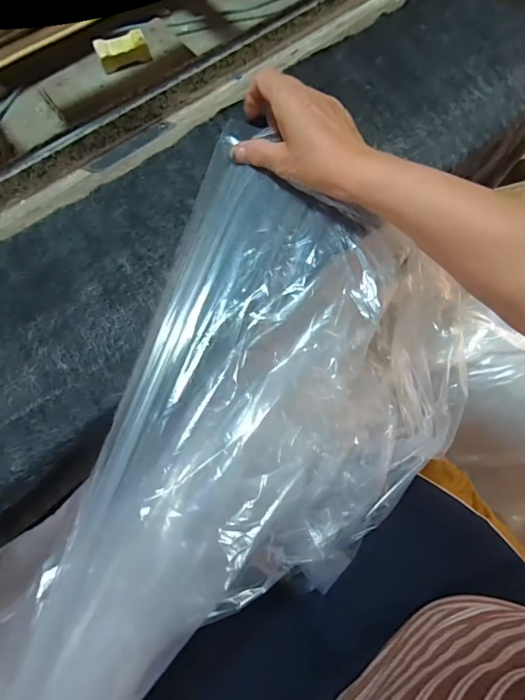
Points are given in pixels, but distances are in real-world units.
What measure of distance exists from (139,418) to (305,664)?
302mm

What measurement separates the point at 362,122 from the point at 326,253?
0.156 m

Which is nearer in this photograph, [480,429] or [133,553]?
[133,553]

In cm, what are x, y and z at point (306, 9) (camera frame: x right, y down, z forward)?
(4.6, -35.7, 40.7)

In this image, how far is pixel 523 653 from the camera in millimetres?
192

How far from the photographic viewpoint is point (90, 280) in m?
0.343

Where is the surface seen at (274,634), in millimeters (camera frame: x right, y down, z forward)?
(12, 284, 387)

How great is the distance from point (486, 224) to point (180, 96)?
31.8 centimetres

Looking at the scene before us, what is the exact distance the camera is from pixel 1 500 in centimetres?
30.4

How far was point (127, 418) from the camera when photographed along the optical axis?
0.298 meters

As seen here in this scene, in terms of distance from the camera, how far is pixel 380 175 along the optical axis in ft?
0.989

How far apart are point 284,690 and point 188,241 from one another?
431 millimetres

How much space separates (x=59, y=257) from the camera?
351 mm

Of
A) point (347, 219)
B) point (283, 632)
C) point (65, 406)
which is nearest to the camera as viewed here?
point (65, 406)

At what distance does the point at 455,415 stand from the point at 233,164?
32.6 cm

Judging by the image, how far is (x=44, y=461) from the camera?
0.307m

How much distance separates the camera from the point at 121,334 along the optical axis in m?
0.329

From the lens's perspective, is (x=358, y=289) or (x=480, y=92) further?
(x=480, y=92)

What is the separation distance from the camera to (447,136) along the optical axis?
1.258ft

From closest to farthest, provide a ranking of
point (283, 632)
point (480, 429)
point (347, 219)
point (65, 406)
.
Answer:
point (65, 406) → point (347, 219) → point (283, 632) → point (480, 429)

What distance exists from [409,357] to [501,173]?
10.64 inches

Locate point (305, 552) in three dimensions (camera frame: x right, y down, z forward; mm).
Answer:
(41, 193, 370)

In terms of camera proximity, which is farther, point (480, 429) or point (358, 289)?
point (480, 429)
